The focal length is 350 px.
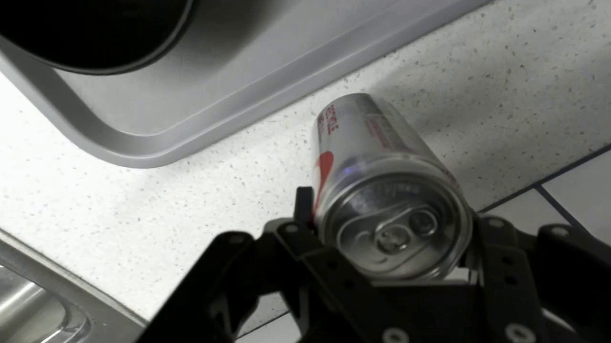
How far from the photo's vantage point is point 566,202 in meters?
0.279

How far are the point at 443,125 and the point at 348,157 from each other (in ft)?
0.498

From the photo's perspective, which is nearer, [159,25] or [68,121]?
[159,25]

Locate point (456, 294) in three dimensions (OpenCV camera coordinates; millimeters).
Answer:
(39, 34, 92)

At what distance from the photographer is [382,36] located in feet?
0.702

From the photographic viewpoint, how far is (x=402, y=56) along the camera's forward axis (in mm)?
236

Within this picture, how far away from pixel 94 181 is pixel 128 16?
5.80 inches

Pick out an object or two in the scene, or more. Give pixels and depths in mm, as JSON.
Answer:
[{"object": "silver can", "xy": [368, 128], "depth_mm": 157}]

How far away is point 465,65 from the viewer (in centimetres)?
24.0

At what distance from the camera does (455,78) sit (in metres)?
0.245

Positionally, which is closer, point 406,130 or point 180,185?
point 406,130

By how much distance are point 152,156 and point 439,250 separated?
207 millimetres

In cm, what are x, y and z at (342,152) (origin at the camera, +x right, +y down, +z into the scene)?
(1.4, -0.6, 14.7)

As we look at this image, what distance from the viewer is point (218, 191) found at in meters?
0.293

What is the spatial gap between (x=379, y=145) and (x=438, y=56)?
0.132 metres

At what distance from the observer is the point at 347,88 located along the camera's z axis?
248 mm

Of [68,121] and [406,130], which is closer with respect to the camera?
[406,130]

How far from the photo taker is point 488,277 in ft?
0.283
